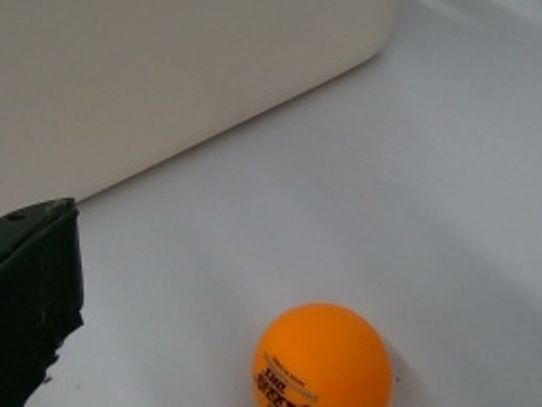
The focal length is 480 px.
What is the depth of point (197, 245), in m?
0.195
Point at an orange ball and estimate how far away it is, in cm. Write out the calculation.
Position in the image: (322, 372)
Opposite edges: (254, 372), (391, 372)
Apparent size = 391 - 254 = 137 px
True size ≈ 3.7 cm
Distance = focal length * true size / apparent size = 480 * 3.7 / 137 = 13.0 cm
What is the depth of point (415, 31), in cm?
28.9
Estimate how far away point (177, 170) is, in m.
0.223
